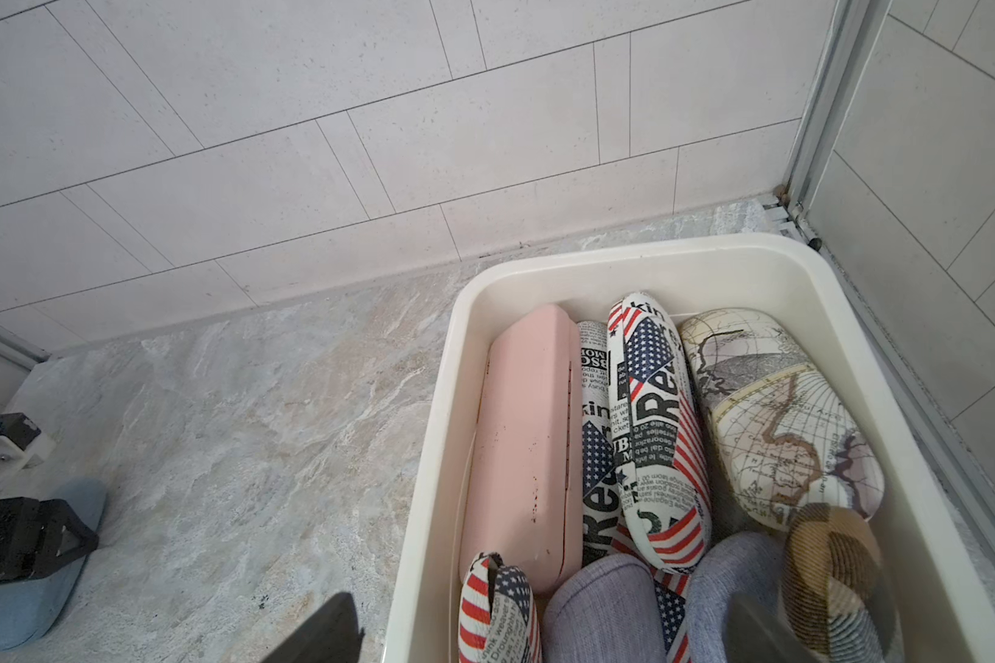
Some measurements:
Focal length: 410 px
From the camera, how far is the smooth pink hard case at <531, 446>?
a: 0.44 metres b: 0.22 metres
b
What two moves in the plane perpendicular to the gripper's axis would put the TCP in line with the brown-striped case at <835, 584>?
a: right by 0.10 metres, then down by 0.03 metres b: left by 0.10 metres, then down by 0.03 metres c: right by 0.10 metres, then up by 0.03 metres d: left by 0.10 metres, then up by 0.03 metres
a
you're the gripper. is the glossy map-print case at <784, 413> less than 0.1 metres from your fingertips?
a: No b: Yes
a
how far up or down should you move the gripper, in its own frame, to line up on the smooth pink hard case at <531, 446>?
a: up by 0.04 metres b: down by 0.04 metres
b
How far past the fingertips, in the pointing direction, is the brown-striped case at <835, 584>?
0.03 metres
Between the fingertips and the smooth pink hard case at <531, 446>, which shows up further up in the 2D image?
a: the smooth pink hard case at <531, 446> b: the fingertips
a
